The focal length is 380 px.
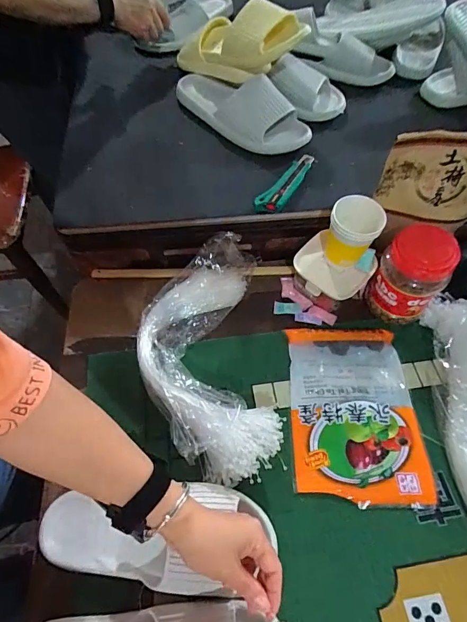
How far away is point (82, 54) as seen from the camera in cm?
70.2

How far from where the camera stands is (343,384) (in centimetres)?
54.0

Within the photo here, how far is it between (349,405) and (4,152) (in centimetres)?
123.0

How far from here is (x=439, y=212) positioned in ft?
1.83

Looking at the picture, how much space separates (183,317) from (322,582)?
38.0 cm

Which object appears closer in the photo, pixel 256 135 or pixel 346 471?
pixel 346 471

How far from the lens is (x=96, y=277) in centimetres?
64.9

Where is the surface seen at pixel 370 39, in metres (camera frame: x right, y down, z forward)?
(0.299, -0.593, 0.820)

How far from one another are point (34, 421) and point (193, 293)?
0.31m

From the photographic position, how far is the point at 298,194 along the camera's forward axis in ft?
2.01

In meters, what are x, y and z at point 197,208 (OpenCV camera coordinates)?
(-0.061, -0.174, 0.636)

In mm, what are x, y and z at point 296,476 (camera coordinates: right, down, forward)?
(80, 211, 479)

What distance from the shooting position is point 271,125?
26.17 inches

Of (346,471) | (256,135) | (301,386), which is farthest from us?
(256,135)

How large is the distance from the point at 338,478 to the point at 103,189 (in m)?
0.56

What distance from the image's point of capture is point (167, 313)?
0.57 metres

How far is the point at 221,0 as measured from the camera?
0.97 m

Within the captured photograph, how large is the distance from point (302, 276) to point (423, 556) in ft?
1.30

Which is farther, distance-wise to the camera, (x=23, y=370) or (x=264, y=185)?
(x=264, y=185)

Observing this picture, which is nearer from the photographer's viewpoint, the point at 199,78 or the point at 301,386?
the point at 301,386

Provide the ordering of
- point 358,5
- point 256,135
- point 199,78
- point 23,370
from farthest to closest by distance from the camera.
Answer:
1. point 358,5
2. point 199,78
3. point 256,135
4. point 23,370

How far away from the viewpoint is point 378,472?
48.1 cm

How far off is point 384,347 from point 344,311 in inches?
3.73
